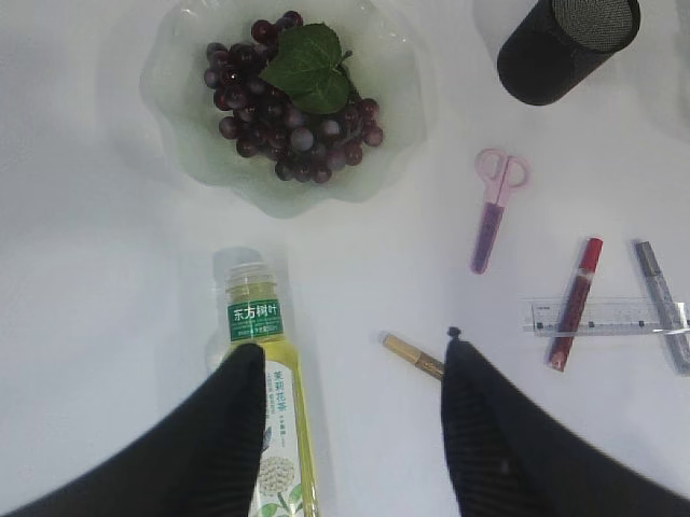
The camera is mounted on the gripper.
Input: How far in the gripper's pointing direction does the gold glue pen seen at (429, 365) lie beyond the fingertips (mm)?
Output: 285 mm.
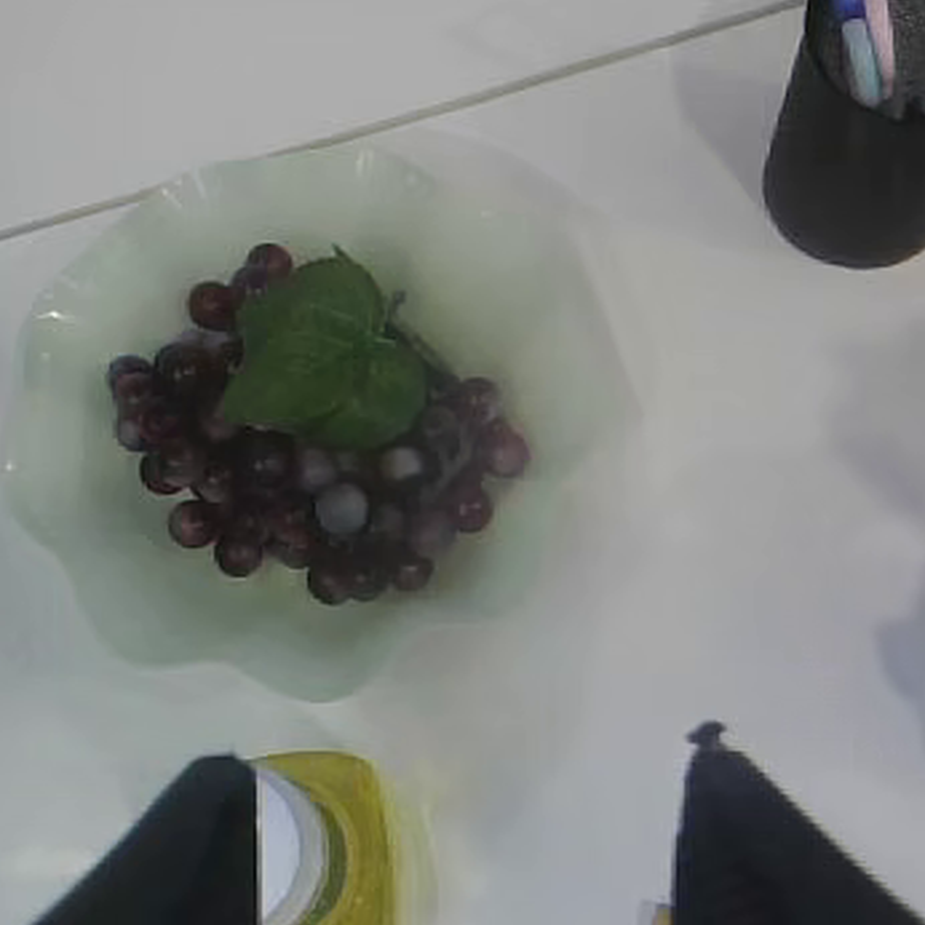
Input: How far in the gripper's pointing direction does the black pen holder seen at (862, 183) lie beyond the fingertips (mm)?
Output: 405 mm.
